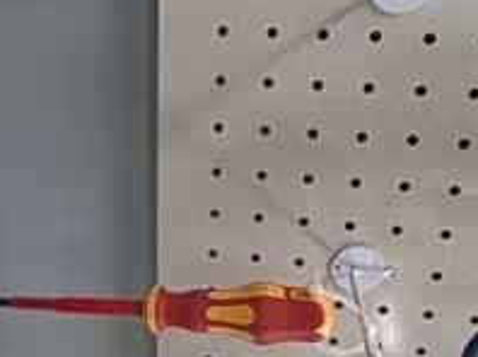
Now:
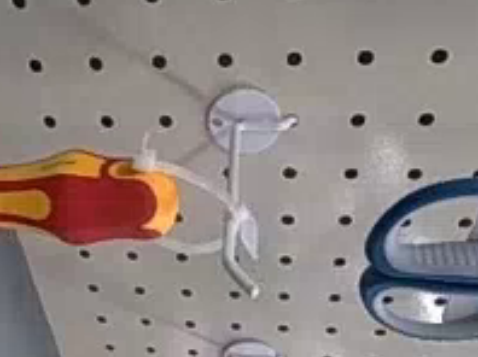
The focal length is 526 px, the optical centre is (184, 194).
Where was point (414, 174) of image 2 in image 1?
[474, 320]
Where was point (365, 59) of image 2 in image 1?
[445, 235]
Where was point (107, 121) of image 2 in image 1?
[255, 258]
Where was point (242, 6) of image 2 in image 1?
[367, 193]
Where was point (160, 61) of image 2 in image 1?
[304, 221]
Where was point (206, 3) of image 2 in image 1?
[344, 189]
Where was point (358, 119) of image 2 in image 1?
[437, 275]
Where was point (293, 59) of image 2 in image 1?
[396, 230]
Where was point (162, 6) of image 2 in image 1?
[314, 187]
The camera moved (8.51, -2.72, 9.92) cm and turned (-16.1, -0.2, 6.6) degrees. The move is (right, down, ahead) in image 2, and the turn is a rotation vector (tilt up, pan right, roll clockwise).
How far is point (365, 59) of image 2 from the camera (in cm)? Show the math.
Match in image 1: (445, 235)
Lens distortion: small
Corrected for the turn = (445, 235) rotated by (16.1, 0.2, -6.6) degrees = (449, 54)
Parallax in x = 449 - 365 = 84 px
Pixels from centre = 449 - 184 = 265 px
Depth = (focal length * move right - pixels from centre * move ahead) / parallax = (526 * 8.51 - 265 * 9.92) / 84 = (4476.26 - 2628.8) / 84 = 1847.46 / 84 = 22.0 cm
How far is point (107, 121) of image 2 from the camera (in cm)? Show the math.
Match in image 1: (255, 258)
Lens distortion: small
Corrected for the turn = (255, 258) rotated by (16.1, 0.2, -6.6) degrees = (256, 101)
Parallax in x = 256 - 107 = 149 px
Pixels from centre = 256 - 184 = 72 px
Depth = (focal length * move right - pixels from centre * move ahead) / parallax = (526 * 8.51 - 72 * 9.92) / 149 = (4476.26 - 714.24) / 149 = 3762.02 / 149 = 25.2 cm
